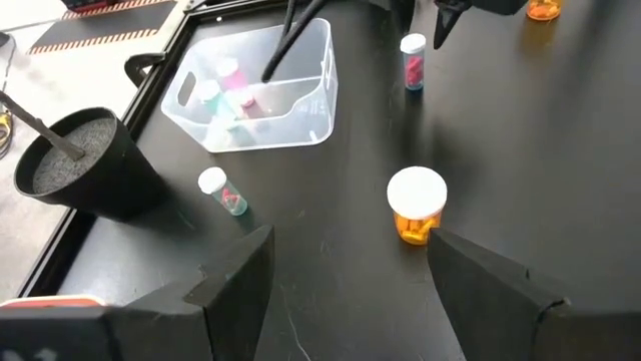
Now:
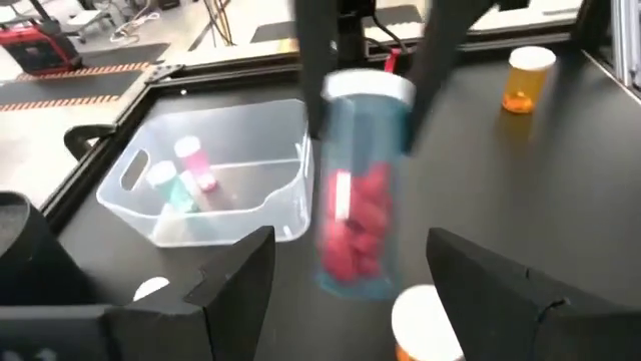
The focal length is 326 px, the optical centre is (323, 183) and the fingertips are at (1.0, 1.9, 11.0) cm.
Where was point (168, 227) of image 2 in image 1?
[217, 135]
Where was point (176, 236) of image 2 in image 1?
[224, 143]
